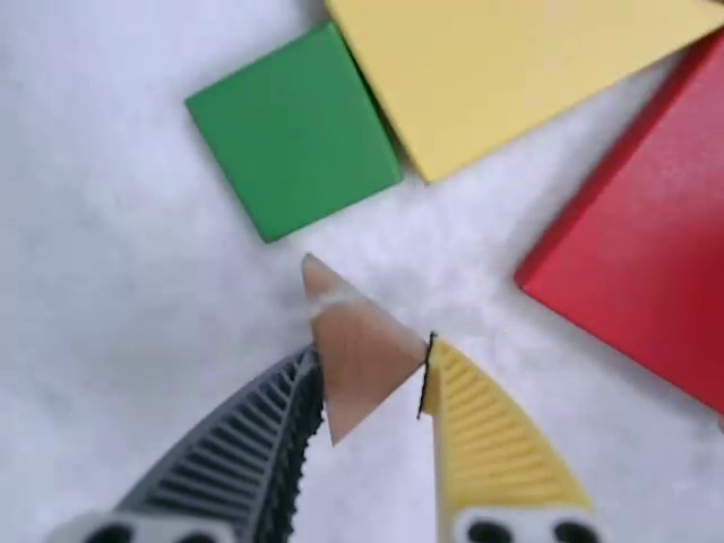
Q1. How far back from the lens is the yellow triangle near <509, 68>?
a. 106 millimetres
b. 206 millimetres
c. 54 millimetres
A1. a

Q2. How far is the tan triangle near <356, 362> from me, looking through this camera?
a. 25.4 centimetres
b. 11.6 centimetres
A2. b

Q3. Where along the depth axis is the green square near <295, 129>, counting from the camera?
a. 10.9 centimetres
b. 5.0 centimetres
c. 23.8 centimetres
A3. a

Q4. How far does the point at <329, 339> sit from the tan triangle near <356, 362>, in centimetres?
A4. 0.8 centimetres

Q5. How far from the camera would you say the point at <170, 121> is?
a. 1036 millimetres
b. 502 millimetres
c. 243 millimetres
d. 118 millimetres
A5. d

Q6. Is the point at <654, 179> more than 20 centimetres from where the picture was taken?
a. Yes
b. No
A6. b

